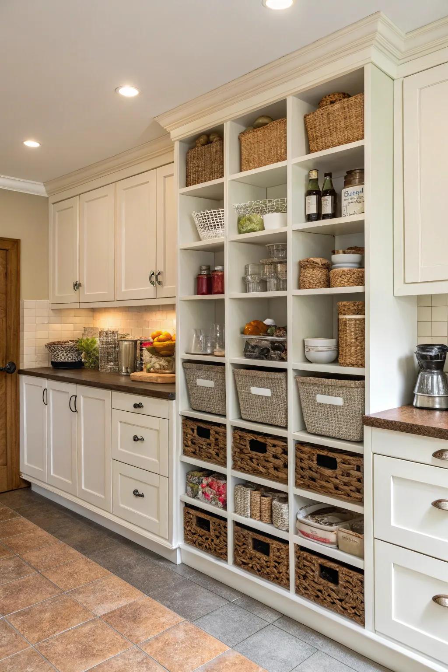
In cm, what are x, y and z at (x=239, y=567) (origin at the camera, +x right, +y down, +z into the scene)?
(8, 116, 259)

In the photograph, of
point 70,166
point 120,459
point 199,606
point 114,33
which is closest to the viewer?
point 114,33

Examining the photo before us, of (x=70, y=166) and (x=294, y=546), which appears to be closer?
(x=294, y=546)

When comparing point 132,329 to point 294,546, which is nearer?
point 294,546

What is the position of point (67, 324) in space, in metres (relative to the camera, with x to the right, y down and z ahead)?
(-1.38, -0.10, 4.57)

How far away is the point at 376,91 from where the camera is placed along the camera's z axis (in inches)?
82.0

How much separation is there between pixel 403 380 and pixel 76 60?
2022mm

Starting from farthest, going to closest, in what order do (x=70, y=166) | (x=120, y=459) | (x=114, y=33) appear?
(x=70, y=166) → (x=120, y=459) → (x=114, y=33)

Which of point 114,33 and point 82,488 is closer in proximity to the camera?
point 114,33

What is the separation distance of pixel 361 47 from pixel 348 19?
4.4 inches

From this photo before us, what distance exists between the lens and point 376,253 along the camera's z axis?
210cm

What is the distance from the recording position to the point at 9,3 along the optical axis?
188cm

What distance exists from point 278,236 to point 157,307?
1.67m

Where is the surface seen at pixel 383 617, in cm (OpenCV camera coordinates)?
(62, 109, 202)

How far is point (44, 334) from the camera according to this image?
14.5 feet

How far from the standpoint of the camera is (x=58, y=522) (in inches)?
140

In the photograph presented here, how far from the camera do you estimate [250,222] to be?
256cm

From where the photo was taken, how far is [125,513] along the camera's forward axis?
317cm

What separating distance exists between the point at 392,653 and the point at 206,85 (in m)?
2.60

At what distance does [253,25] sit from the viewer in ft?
6.65

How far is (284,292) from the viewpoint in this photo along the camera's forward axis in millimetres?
2373

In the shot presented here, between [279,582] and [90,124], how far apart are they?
2663mm

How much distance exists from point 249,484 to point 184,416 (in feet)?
1.71
